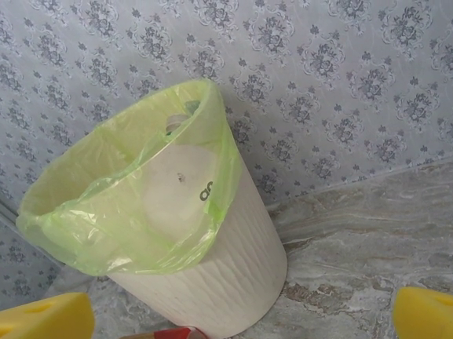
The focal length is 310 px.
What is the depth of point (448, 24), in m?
0.412
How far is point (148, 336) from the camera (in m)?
0.434
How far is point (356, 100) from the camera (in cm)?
49.4
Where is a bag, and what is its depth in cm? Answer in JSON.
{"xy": [136, 199], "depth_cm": 27.4}
